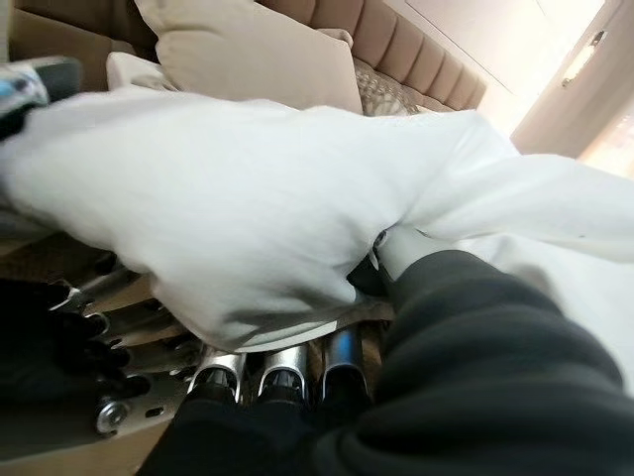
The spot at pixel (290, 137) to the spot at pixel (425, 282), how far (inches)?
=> 1.8 in
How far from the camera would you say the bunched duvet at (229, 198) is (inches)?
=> 2.7 in
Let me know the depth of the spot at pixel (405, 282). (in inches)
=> 2.6 in
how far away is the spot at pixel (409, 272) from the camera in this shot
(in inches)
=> 2.6 in
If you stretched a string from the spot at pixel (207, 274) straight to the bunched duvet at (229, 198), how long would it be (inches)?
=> 0.7 in
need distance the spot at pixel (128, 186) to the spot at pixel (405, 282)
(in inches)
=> 2.7 in
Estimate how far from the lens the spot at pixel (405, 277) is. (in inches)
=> 2.6 in
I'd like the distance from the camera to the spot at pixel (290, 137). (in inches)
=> 2.9 in
